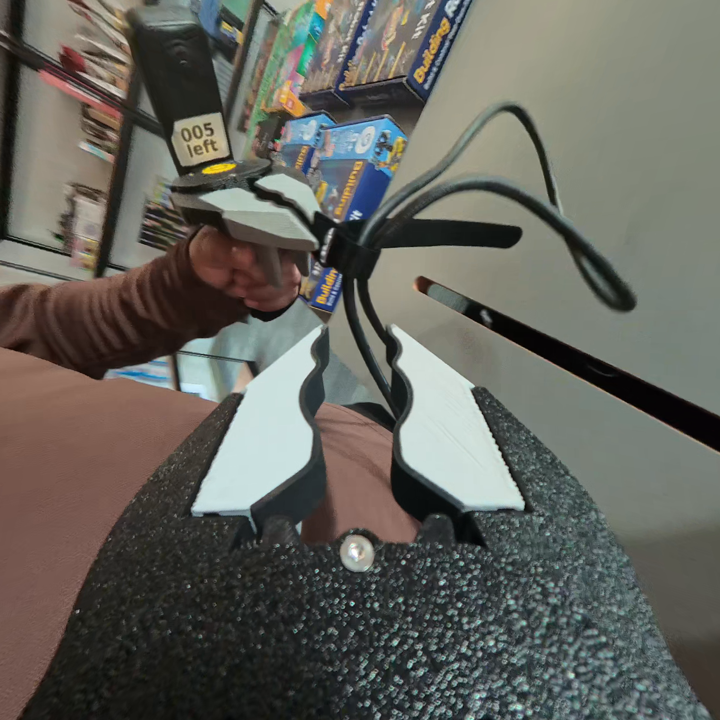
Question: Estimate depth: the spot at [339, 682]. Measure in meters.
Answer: About 0.039 m from the camera.

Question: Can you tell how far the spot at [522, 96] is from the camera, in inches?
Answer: That's 13.1 in.

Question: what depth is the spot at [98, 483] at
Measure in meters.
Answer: The spot at [98, 483] sits about 0.180 m away.

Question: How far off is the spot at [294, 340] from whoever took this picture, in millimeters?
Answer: I'd say 2222 mm.

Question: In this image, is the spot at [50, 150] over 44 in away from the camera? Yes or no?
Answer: Yes

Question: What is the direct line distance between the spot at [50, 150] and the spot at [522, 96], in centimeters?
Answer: Somewhere around 330.8 cm.

